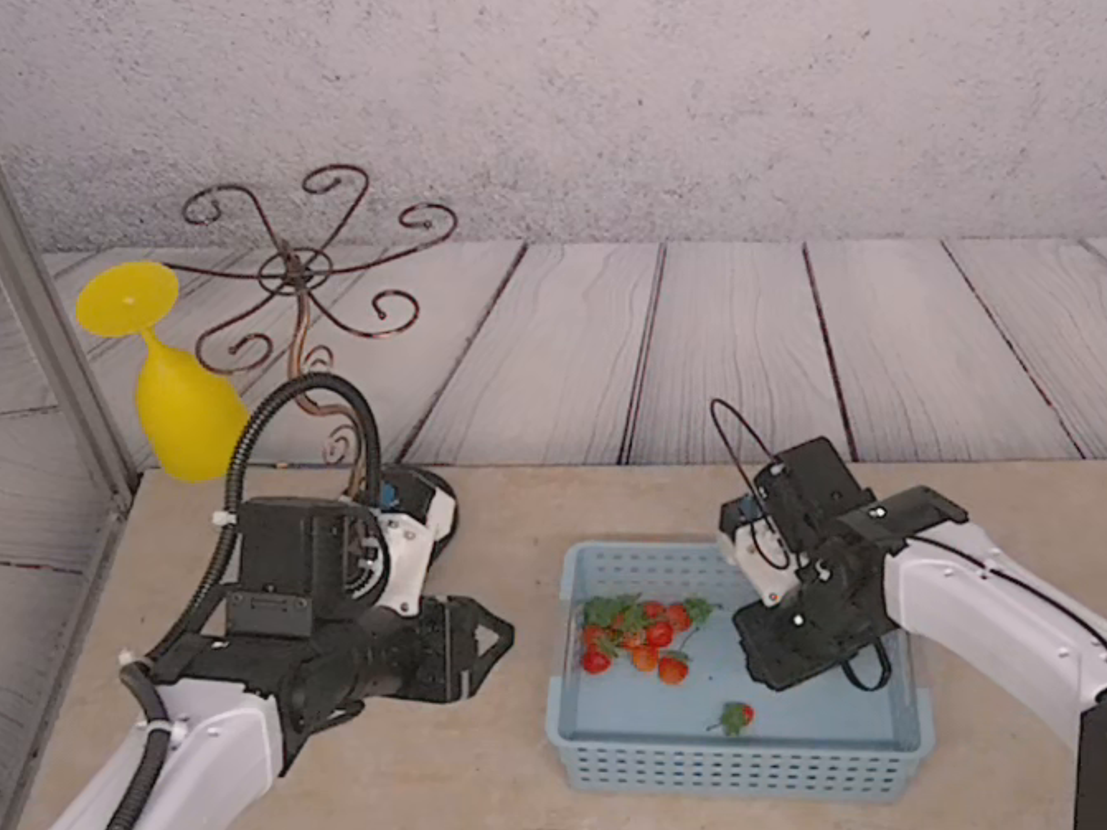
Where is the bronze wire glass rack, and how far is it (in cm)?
(302, 274), 93.9 cm
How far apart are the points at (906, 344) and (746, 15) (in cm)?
34.6
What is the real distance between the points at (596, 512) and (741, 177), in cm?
35.8
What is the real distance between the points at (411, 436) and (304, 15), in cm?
41.7
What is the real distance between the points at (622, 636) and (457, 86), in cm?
46.7
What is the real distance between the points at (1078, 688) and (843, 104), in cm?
56.8
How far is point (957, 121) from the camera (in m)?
0.995
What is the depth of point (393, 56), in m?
0.952
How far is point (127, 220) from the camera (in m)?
1.059
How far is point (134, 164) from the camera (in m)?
1.024
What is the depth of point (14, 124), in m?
0.988
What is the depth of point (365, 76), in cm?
96.9
